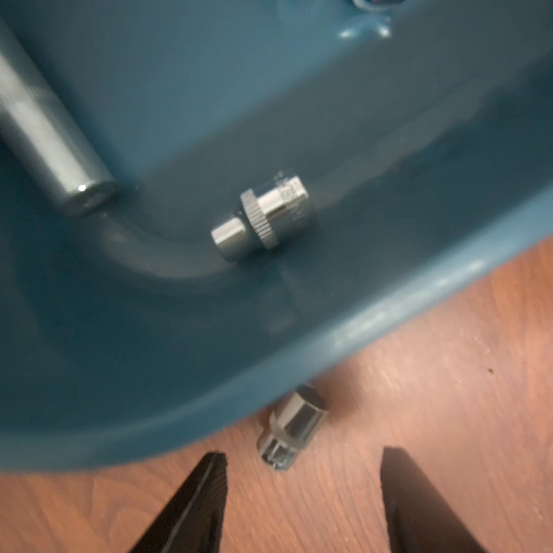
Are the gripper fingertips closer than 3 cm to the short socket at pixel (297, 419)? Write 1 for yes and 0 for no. 1
